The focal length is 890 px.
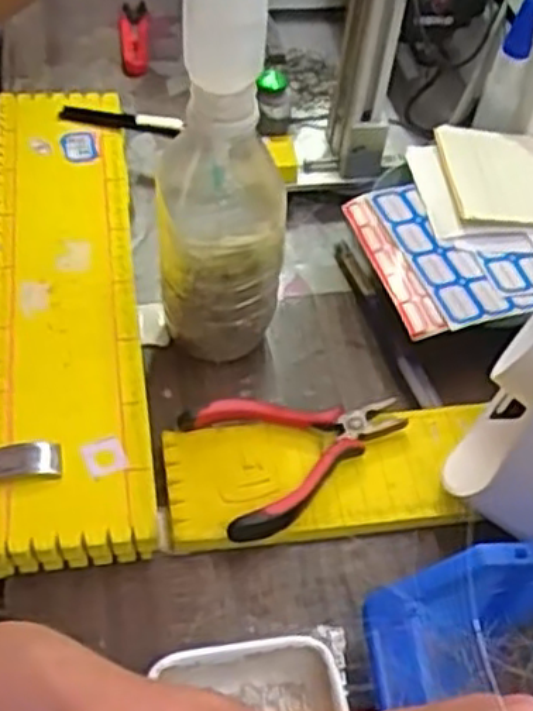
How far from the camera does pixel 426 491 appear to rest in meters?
0.449

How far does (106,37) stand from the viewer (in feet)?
2.496

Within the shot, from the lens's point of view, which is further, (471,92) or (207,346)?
(471,92)

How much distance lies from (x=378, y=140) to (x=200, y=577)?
0.307m

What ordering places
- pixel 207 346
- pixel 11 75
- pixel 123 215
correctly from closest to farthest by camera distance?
pixel 207 346 → pixel 123 215 → pixel 11 75

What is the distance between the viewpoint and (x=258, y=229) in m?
0.436

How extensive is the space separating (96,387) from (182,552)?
0.331 ft

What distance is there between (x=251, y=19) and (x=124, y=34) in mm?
390

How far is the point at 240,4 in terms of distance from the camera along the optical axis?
36.5 centimetres

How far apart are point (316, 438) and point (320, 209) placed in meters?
0.197

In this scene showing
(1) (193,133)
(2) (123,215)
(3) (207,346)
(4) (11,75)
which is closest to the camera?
(1) (193,133)

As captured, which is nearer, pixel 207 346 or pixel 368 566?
pixel 368 566

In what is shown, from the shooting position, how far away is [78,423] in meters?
0.449

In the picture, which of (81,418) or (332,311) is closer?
(81,418)

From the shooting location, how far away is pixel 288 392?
19.95 inches

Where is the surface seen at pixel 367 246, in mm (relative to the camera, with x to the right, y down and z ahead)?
(61, -66, 537)

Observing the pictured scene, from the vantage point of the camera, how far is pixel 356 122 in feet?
1.852

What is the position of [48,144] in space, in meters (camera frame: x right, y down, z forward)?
(-0.142, -0.137, 0.589)

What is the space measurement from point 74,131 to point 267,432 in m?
0.261

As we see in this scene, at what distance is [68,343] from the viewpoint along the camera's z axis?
1.598ft

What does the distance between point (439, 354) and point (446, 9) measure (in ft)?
0.839

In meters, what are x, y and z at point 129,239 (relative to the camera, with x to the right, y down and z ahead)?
(-0.086, -0.072, 0.560)

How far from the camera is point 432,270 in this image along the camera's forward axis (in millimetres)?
518
